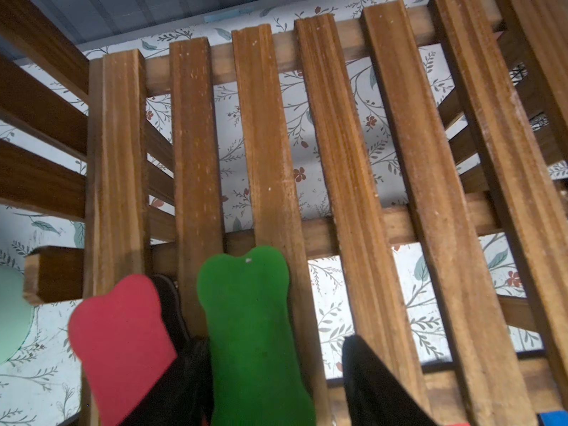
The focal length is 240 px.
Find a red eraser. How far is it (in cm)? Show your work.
Location: (121, 342)
Endpoints: (82, 366), (167, 333)
Span in the image = √((167 - 82)² + (366 - 333)²) = 91 px
Real span ≈ 3.5 cm
Depth = focal length × real span / span in the image = 240 × 3.5 / 91 = 9.2 cm
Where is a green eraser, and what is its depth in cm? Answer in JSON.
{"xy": [260, 392], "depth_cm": 8.6}
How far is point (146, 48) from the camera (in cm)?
33.3
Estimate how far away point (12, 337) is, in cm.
24.8
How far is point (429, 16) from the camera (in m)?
0.141
